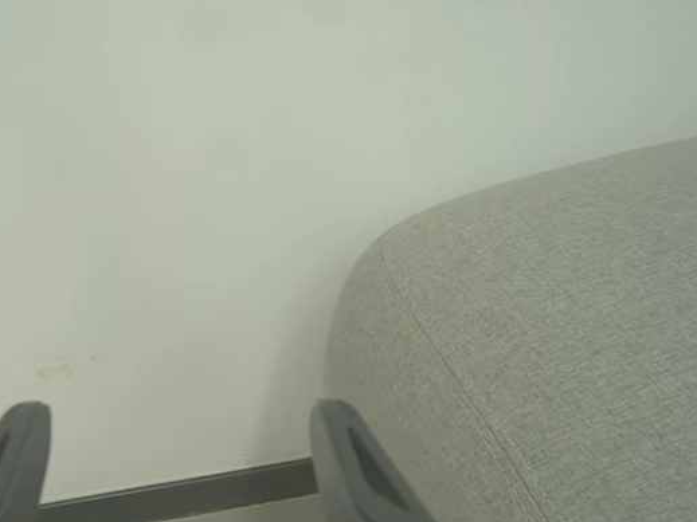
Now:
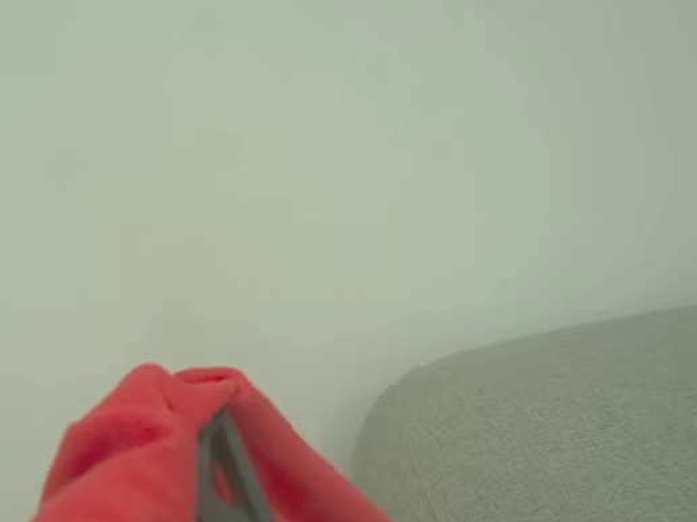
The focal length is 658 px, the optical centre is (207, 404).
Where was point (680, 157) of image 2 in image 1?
out of view
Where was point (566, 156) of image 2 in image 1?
out of view
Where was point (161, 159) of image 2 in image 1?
out of view
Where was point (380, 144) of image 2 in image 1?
out of view
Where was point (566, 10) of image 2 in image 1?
out of view
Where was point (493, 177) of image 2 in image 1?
out of view
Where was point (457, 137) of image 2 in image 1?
out of view
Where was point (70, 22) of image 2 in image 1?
out of view
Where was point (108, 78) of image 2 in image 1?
out of view
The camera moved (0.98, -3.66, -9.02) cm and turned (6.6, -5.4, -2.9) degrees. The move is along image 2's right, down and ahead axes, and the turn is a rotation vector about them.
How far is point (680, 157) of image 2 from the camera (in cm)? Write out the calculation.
Match in image 1: out of view, so can't triangulate
Depth ~ 48.2 cm
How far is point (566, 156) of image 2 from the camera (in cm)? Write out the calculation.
Match in image 1: out of view, so can't triangulate
Depth ~ 49.3 cm
